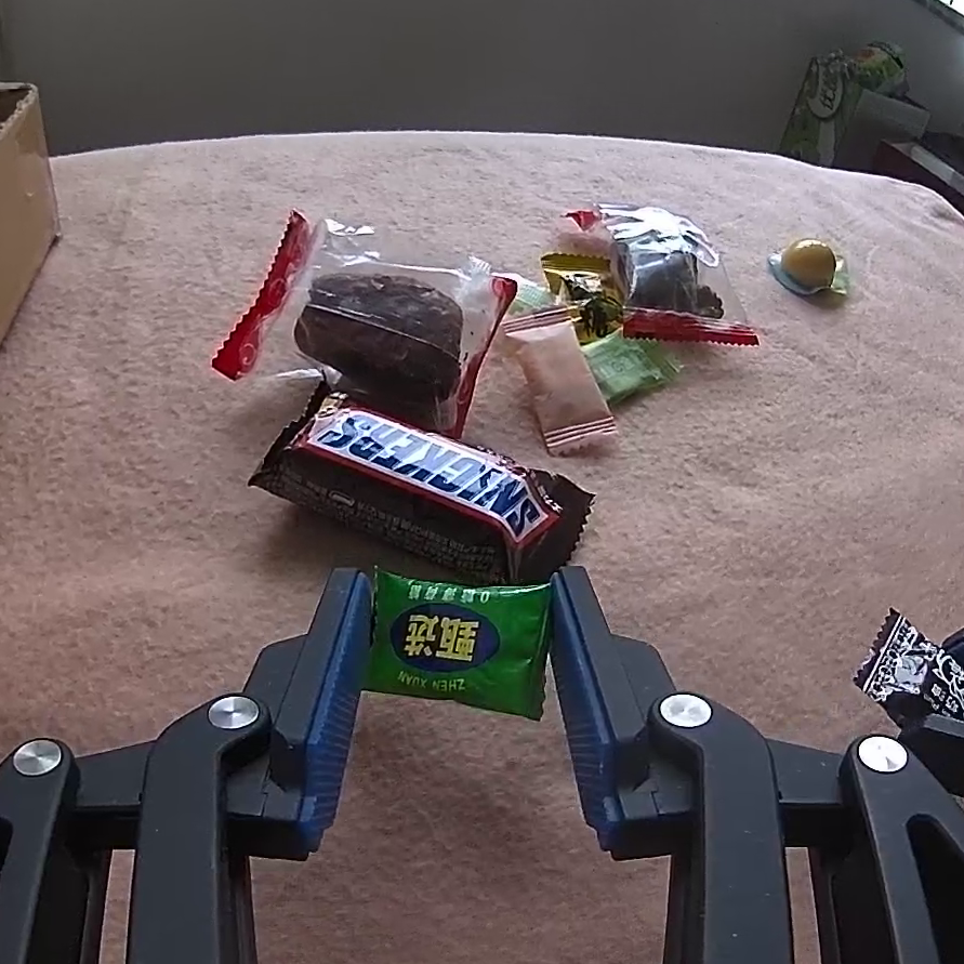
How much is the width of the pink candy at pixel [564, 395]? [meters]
It's about 0.020 meters across.
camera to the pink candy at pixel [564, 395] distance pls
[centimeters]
It's 19.2 centimeters away.
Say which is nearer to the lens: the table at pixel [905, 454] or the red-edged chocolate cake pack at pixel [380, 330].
It looks like the red-edged chocolate cake pack is nearer.
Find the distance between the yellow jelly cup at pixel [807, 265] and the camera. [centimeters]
Close to 26.8 centimeters.
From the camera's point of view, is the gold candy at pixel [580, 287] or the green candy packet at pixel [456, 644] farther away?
The gold candy is the more distant one.
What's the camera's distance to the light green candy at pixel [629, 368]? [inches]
I'd say 8.2 inches.
